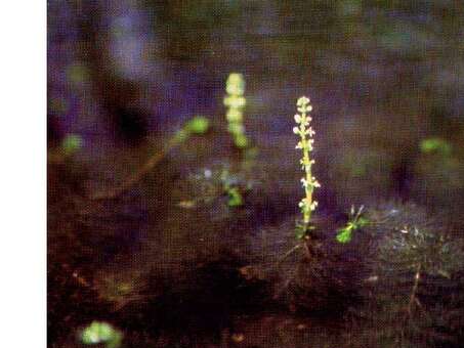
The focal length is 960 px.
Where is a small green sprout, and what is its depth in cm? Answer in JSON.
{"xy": [305, 163], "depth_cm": 47.1}
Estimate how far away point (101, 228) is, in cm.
47.2
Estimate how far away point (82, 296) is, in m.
0.471
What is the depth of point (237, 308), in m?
0.472
